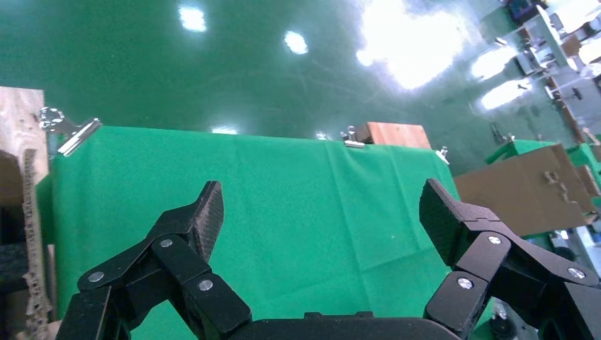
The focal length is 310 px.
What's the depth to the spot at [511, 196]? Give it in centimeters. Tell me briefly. In this image, the depth of the spot at [511, 196] is roughly 163.2 centimeters.
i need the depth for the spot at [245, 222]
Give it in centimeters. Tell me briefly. The distance between the lens and the spot at [245, 222] is 58.2 centimeters.
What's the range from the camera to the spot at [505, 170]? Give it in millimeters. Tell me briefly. From where the picture was taken, the spot at [505, 170] is about 1656 millimeters away.
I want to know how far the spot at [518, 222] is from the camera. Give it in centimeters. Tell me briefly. From where the picture was taken, the spot at [518, 222] is about 160.5 centimeters away.
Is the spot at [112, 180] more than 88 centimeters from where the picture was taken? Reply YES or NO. NO
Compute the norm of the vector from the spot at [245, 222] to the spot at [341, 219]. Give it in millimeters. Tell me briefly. Straight-line distance, the spot at [245, 222] to the spot at [341, 219]: 253 millimeters.
